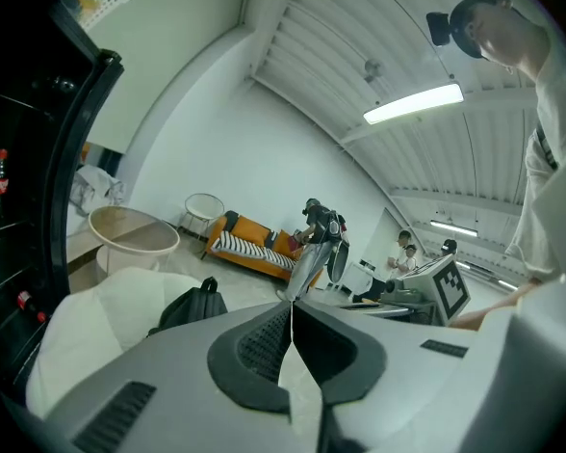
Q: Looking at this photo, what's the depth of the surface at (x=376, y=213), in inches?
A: It's about 129.0 in away.
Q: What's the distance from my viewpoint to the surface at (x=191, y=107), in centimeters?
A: That's 164.9 cm.
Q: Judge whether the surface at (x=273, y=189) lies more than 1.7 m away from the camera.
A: yes
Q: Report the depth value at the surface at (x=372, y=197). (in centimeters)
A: I'd estimate 310.8 cm.
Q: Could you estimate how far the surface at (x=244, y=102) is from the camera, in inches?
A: That's 75.9 in.
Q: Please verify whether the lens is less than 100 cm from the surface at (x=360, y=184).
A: no
